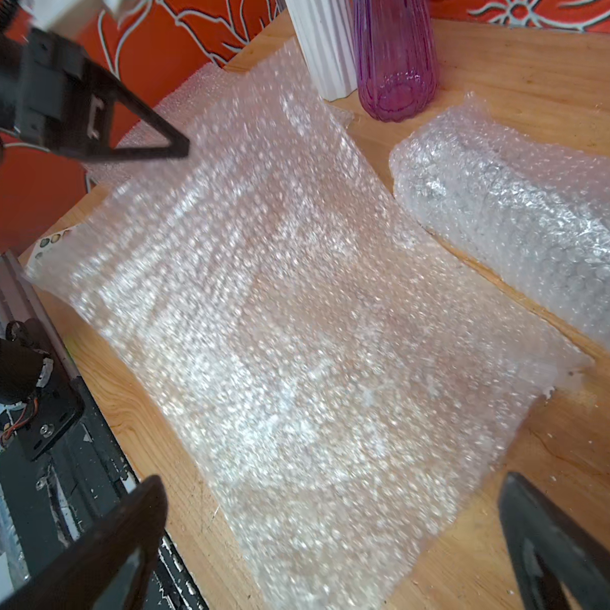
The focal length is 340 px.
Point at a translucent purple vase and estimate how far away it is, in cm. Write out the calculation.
Pixel: (393, 30)
Opposite edges: (356, 61), (435, 58)
Apparent span = √((435 - 356)² + (61 - 58)²) = 79 px
Actual span ≈ 10.1 cm
Distance from the camera = focal length · actual span / apparent span = 340 · 10.1 / 79 = 43.5 cm
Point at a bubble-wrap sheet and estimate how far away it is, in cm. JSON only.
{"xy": [342, 371], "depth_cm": 32.2}
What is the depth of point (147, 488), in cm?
8.8
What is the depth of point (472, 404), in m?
0.278
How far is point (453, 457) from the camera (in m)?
0.265
